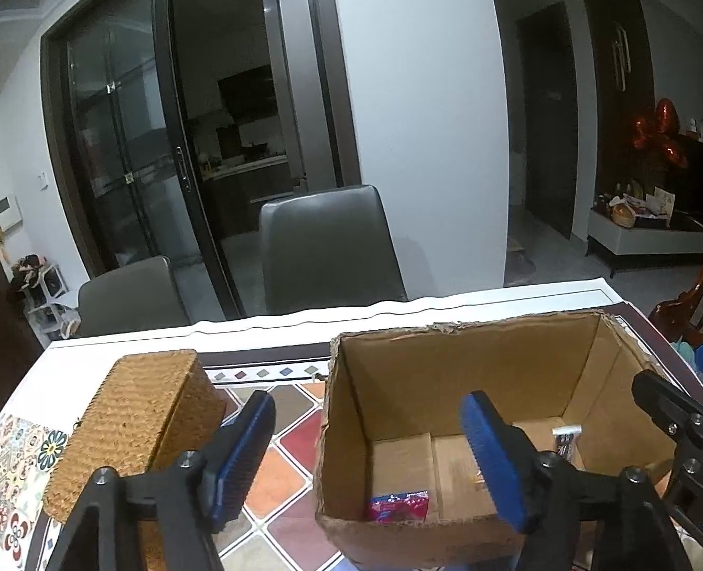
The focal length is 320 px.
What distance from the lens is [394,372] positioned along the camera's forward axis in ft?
0.833

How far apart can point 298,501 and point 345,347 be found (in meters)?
0.173

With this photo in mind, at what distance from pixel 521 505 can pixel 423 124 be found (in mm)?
1226

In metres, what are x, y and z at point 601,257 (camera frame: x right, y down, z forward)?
(1.873, -0.259, 1.894)

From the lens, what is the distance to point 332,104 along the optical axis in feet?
3.420

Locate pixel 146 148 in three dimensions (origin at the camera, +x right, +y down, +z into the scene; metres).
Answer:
(-0.973, -0.669, 1.206)

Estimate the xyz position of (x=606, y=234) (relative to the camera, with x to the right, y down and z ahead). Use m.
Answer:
(1.758, -0.403, 1.707)

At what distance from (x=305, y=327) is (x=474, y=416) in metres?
0.444

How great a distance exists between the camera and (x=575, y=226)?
2.177m

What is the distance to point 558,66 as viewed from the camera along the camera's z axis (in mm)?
1846

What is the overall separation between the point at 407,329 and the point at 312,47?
1276 millimetres

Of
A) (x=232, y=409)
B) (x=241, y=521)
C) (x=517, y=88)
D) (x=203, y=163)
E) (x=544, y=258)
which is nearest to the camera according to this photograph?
(x=241, y=521)

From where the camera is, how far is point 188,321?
68.9cm

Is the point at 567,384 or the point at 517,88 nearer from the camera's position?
the point at 567,384

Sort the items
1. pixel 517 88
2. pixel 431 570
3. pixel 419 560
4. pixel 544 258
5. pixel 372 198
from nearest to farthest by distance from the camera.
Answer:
pixel 419 560 < pixel 431 570 < pixel 372 198 < pixel 544 258 < pixel 517 88

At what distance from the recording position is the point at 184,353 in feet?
1.163

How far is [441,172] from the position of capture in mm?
1160

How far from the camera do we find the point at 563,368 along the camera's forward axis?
24.1 centimetres

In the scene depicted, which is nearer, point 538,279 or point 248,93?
point 538,279

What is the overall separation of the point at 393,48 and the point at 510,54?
258.0 cm

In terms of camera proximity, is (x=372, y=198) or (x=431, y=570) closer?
(x=431, y=570)

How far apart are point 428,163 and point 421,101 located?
0.810ft

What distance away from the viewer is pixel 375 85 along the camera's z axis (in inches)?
39.47
